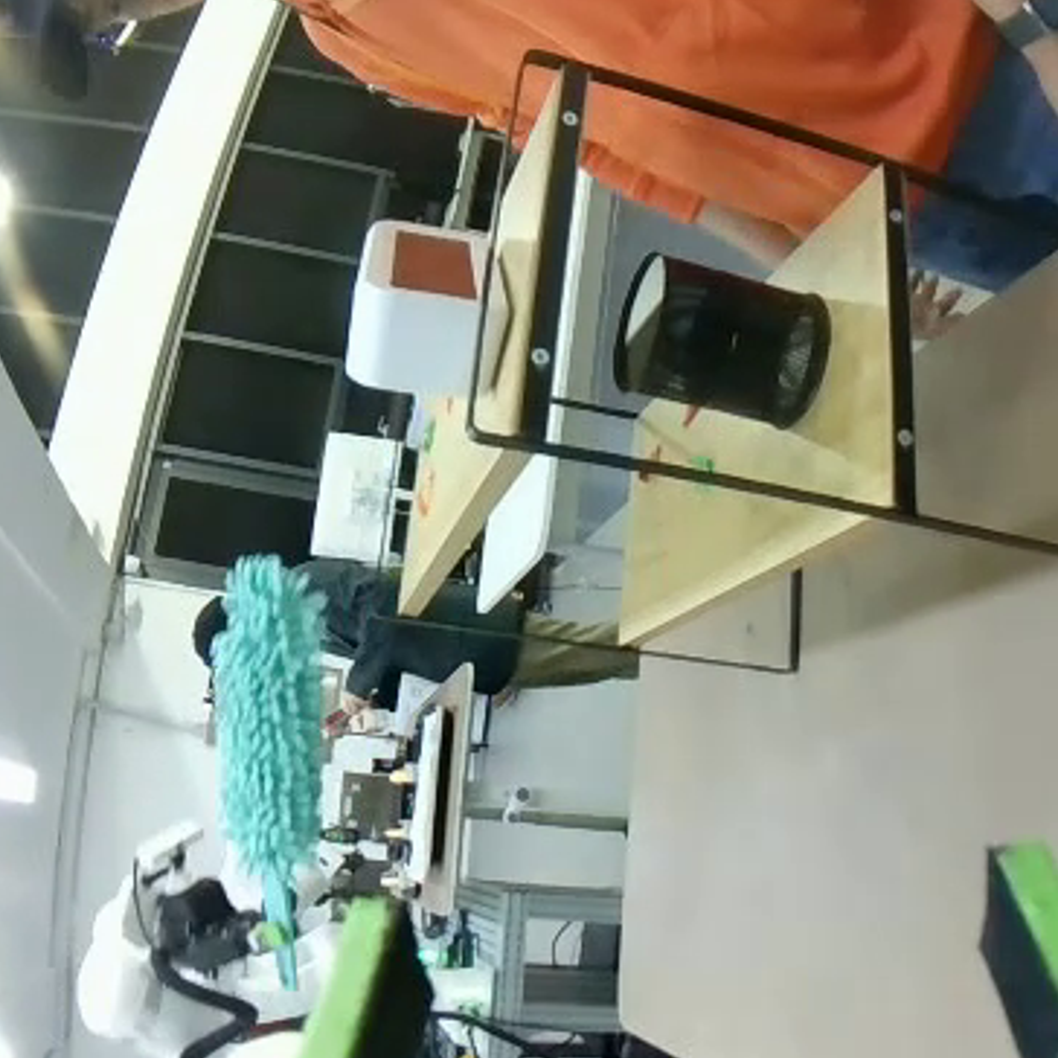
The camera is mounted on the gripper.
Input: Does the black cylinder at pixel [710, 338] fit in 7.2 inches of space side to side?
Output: Yes
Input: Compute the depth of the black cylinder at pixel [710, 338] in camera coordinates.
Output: Approx. 56 centimeters
